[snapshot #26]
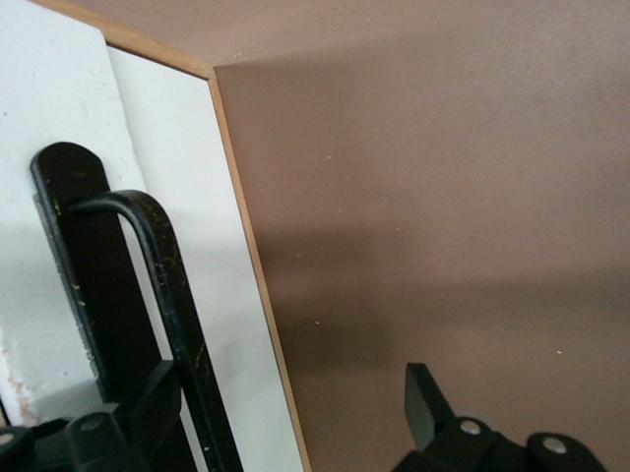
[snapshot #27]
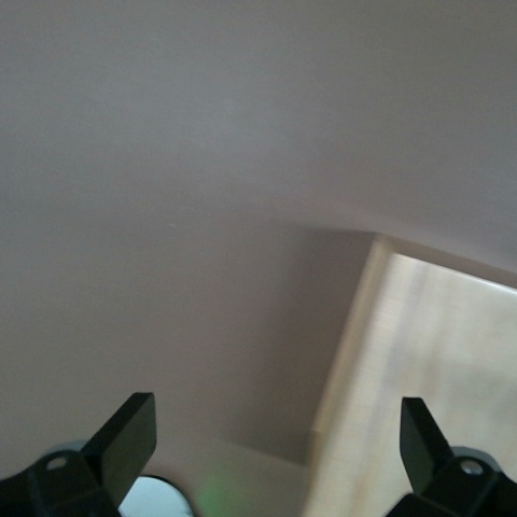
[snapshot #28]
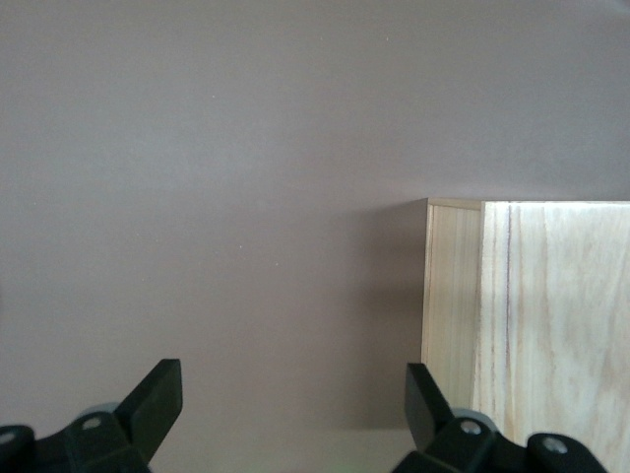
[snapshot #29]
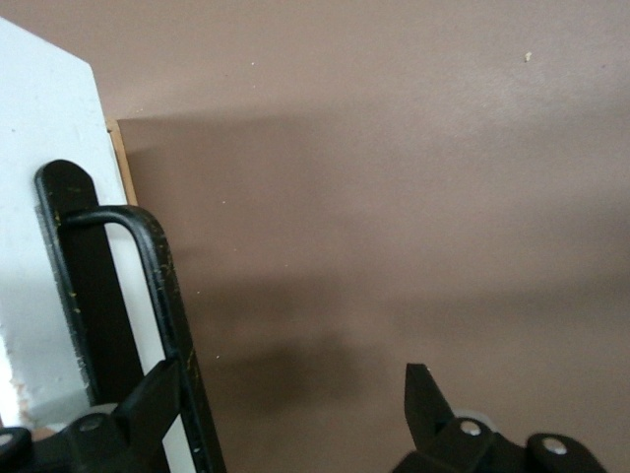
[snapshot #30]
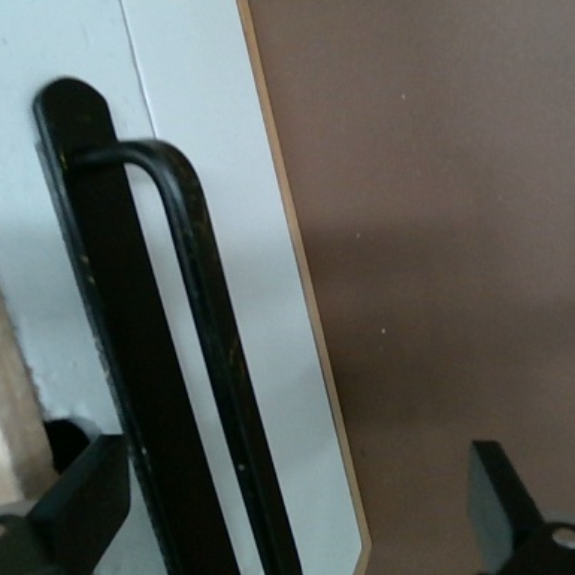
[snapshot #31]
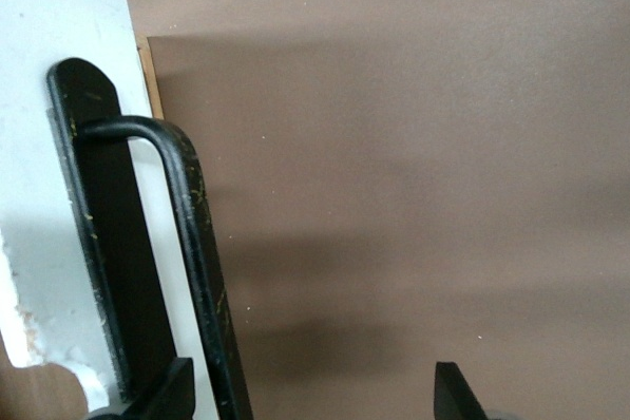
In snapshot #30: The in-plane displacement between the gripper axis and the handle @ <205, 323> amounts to 2.7 cm to the left and 4.3 cm up.
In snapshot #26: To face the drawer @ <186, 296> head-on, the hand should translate 3.6 cm to the left and 4.5 cm up.
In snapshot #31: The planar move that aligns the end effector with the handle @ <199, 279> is 3.4 cm to the left and 5.0 cm up.
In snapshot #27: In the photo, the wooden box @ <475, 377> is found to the right of the gripper.
